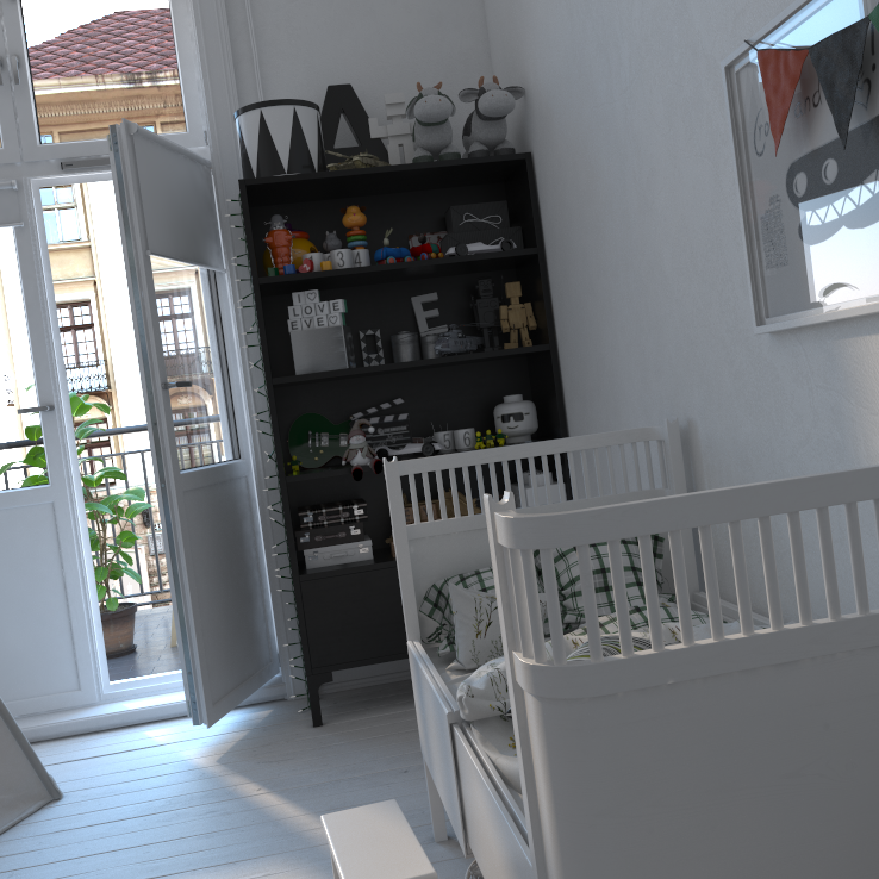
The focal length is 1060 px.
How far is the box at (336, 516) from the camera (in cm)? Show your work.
Opposite edges: (298, 519), (366, 510)
Physical size ≈ 22.2 cm
Size in the image = sqrt((366 - 298)^2 + (519 - 510)^2) = 69 px
Depth = focal length * physical size / size in the image = 1060 * 22.2 / 69 = 341.0 cm
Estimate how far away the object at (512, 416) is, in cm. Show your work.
Opposite edges: (515, 394), (515, 444)
Physical size ≈ 16.5 cm
Size in the image = 444 - 394 = 50 px
Depth = focal length * physical size / size in the image = 1060 * 16.5 / 50 = 349.8 cm
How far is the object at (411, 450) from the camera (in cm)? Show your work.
Opposite edges: (375, 454), (438, 447)
Physical size ≈ 20.2 cm
Size in the image = sqrt((438 - 375)^2 + (454 - 447)^2) = 63 px
Depth = focal length * physical size / size in the image = 1060 * 20.2 / 63 = 339.9 cm
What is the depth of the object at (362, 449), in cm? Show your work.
Opposite edges: (358, 420), (377, 474)
Physical size ≈ 17.5 cm
Size in the image = sqrt((377 - 358)^2 + (474 - 420)^2) = 57 px
Depth = focal length * physical size / size in the image = 1060 * 17.5 / 57 = 325.4 cm
